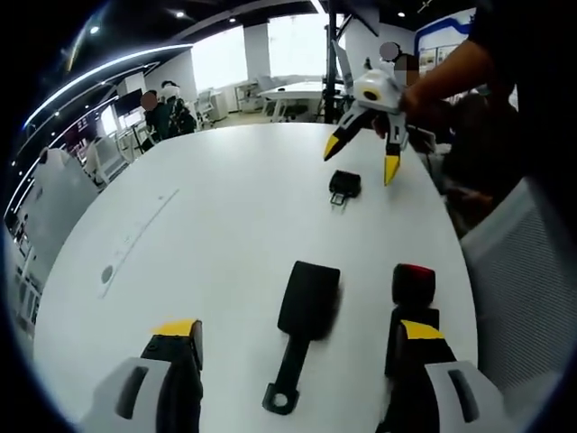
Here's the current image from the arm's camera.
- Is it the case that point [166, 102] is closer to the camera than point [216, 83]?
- Yes.
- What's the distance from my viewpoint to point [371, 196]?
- 31cm.
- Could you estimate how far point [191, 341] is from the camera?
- 7cm.
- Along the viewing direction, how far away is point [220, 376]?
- 14cm.
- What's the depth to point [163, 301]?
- 19cm.
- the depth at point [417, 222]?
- 26cm.
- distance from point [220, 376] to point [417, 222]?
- 34cm.
